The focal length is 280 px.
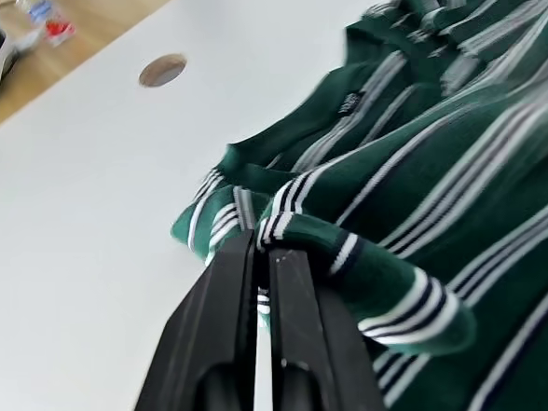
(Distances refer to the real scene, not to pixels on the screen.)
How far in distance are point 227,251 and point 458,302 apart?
0.235 feet

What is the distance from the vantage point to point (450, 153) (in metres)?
0.12

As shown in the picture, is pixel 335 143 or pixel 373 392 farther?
pixel 335 143

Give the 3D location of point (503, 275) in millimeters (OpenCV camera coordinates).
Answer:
(90, 27, 109)

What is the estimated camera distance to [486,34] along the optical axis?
186mm

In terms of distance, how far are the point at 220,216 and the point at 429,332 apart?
0.09m

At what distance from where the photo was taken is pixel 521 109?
0.13m

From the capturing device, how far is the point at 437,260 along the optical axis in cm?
11.5

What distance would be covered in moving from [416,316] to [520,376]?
0.06 m

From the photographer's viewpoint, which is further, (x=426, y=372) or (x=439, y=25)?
(x=439, y=25)

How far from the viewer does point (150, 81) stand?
0.885ft

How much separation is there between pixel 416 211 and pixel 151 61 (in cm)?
28.7

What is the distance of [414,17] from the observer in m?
0.21

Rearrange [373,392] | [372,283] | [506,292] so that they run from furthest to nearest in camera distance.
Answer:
[506,292], [372,283], [373,392]

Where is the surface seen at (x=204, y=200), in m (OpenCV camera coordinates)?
(-0.036, -0.002, 0.146)

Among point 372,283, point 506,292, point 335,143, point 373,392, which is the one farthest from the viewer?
point 335,143

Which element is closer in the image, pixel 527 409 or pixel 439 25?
pixel 527 409

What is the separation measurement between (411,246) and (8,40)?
0.53m

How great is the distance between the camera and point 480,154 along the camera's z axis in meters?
0.12

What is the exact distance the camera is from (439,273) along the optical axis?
113mm

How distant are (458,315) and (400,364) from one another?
0.03 meters

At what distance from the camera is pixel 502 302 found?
105 mm

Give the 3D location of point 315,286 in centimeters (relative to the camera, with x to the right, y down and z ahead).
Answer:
(1.0, 1.9, 6.6)
